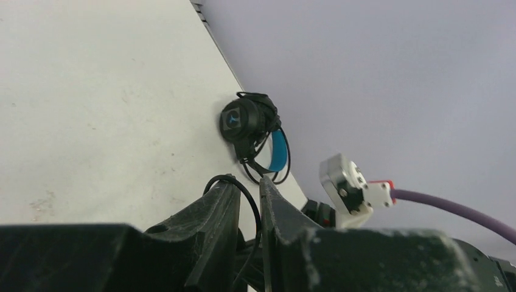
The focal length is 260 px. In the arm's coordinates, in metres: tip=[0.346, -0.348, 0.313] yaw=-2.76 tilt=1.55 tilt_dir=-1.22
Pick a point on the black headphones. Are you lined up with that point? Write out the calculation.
Black headphones: pixel (249, 121)
Spot straight below the gripper: (77, 265)
Gap right in the picture ~ 0.182 m
Gap up in the picture ~ 0.292 m
Picture right, in the arm's axes = (cos(yaw), sin(yaw)) = (cos(-2.76), sin(-2.76)) = (-0.928, -0.372)
Picture up, in the arm's axes = (-sin(yaw), cos(yaw)) = (0.372, -0.928)
Move = gap right * picture right + gap up * picture up = 0.182 * (-0.928, -0.372) + 0.292 * (0.372, -0.928) = (-0.060, -0.339) m
New position = tip + move = (0.346, -0.348) + (-0.060, -0.339) = (0.286, -0.687) m
Distance to move = sqrt((-0.060)**2 + (-0.339)**2) = 0.344 m
Lined up (within 0.02 m)? 0.344 >= 0.02, so no
